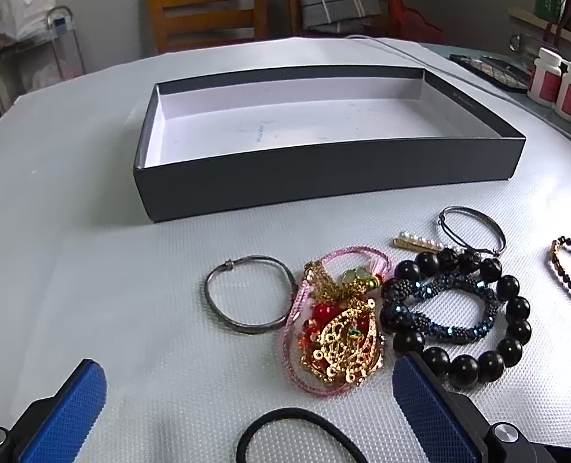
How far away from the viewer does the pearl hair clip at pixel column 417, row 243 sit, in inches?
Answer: 7.9 inches from the camera.
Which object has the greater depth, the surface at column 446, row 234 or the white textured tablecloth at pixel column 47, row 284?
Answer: The surface at column 446, row 234, I'd say.
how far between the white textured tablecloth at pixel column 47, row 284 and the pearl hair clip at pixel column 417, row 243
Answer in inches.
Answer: Looks like 8.8 inches.
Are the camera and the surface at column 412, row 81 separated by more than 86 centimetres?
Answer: no
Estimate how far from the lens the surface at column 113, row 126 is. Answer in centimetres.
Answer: Somewhere near 33.9 centimetres.
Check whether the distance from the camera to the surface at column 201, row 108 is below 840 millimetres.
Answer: yes
